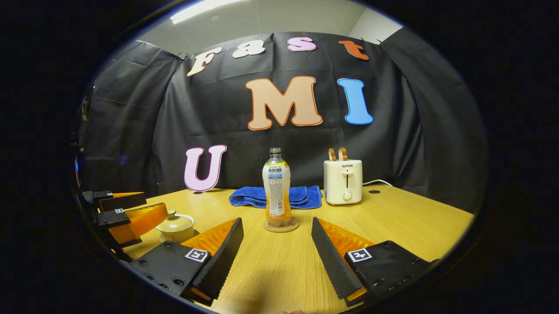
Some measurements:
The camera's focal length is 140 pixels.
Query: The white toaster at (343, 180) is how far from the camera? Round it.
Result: 41 centimetres
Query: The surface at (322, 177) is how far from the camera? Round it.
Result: 67 centimetres
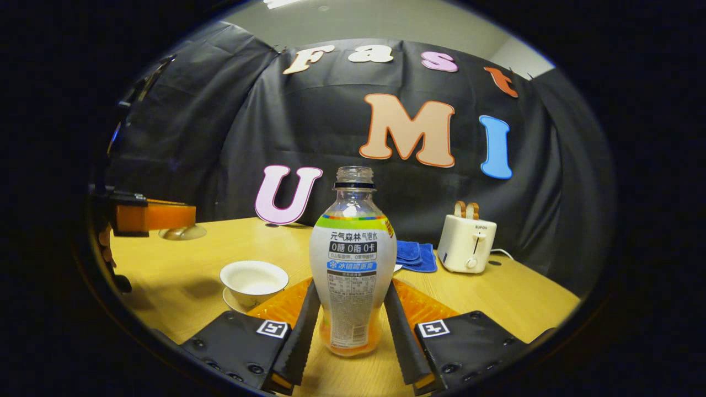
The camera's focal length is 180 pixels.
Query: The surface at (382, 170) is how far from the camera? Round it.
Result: 66 centimetres
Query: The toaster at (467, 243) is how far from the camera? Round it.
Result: 38 centimetres
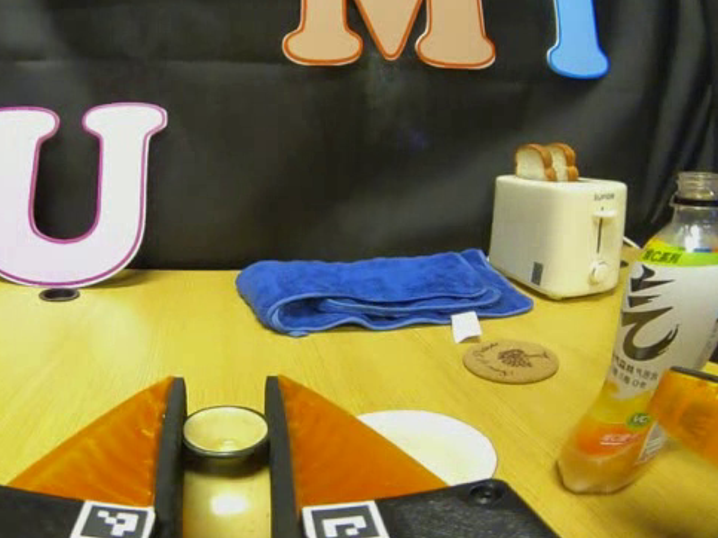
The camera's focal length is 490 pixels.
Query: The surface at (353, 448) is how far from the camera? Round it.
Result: 12 centimetres
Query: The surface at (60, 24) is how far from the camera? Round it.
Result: 48 centimetres
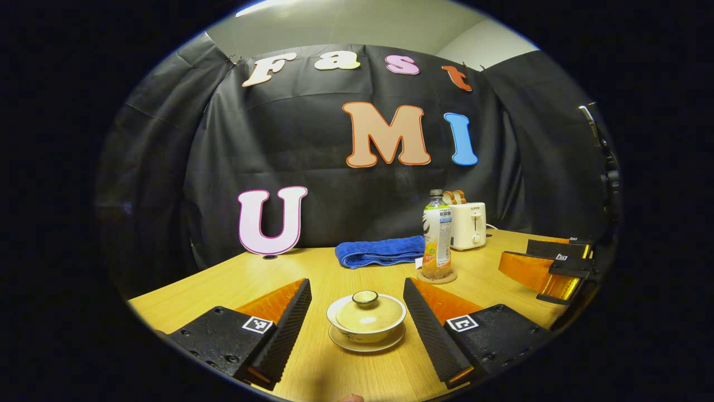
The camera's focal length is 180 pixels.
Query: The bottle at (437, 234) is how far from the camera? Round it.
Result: 29 centimetres
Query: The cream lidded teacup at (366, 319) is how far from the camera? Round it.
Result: 13 centimetres
